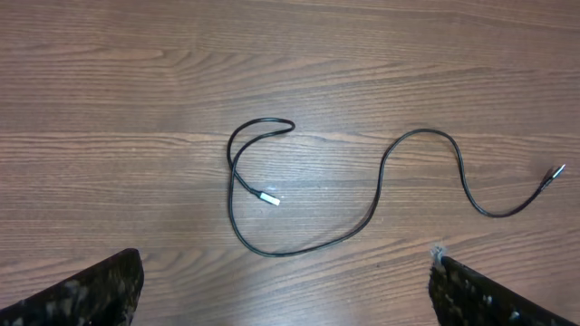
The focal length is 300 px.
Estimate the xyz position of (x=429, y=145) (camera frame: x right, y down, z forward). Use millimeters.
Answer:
(223, -29, 474)

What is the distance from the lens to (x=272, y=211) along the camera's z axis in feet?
1.375

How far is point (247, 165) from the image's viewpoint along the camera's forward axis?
423mm

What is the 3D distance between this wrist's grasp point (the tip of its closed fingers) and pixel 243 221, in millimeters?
326

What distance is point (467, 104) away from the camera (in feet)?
1.629

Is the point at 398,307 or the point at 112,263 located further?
the point at 398,307

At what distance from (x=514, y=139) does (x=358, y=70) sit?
0.979 ft

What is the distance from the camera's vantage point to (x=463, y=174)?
0.474m

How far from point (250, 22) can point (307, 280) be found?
395mm

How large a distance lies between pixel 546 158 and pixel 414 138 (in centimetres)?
25.2

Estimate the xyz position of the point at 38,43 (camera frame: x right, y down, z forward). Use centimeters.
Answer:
(-34.6, -16.4, 40.0)

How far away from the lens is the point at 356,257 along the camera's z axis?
1.408 feet

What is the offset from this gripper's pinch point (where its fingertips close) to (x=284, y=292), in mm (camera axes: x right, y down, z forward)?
(-9, 144, 311)

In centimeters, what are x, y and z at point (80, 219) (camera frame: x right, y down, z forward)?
(-27.3, 7.3, 37.8)

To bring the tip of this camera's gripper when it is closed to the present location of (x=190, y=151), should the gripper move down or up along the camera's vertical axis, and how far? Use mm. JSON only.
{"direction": "up", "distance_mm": 50}

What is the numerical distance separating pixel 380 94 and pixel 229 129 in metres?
0.244

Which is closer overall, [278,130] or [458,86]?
[278,130]

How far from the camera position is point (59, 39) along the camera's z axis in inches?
15.94

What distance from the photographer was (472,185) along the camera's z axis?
477mm

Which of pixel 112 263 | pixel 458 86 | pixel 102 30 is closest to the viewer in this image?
pixel 112 263

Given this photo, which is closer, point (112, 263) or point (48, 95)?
point (112, 263)

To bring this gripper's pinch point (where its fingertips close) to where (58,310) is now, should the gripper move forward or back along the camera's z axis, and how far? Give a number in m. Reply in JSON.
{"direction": "back", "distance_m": 0.034}

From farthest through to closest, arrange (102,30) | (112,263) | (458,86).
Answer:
(458,86) → (102,30) → (112,263)

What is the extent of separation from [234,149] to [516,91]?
1.644 ft

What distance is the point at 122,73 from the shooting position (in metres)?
0.412

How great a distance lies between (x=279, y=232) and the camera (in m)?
0.417

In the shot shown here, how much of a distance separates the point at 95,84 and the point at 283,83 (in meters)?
0.263
